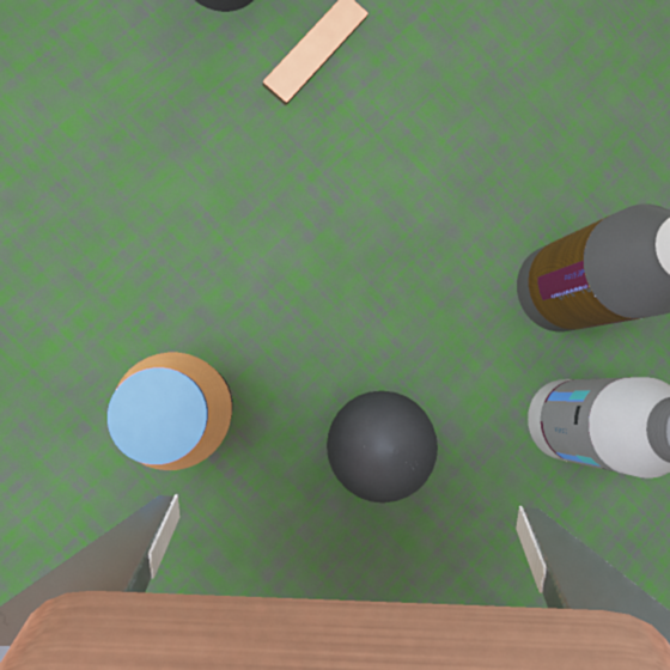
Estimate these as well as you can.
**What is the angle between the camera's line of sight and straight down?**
~10°

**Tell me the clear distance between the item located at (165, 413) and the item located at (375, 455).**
~5.0cm

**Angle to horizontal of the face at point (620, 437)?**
~63°

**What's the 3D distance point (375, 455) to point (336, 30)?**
~24.5cm

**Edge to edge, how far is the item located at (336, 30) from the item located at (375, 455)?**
~17.1cm

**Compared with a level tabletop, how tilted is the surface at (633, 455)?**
~63°

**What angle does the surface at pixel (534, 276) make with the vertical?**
~0°

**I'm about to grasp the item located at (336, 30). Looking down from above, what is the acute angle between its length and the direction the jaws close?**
~52°

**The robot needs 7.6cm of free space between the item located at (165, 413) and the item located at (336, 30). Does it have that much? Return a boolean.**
True

